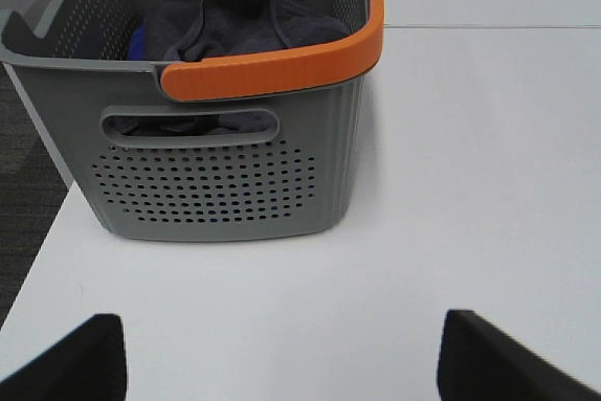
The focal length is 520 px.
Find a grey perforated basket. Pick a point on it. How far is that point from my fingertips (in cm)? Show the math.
Where the fingertips would meet: at (280, 348), depth ≈ 12.1 cm
Grey perforated basket: at (276, 182), depth ≈ 39.8 cm
Forward = object depth − fingertip depth = 39.8 − 12.1 = 27.7 cm
Right of the fingertips ≈ -0.3 cm
Down from the fingertips ≈ -5.5 cm
Distance = √(forward² + right² + down²) = √(27.7² + (-0.3)² + (-5.5)²) = 28.2 cm
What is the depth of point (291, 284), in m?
0.43
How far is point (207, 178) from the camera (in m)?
0.39
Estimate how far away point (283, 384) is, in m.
0.37
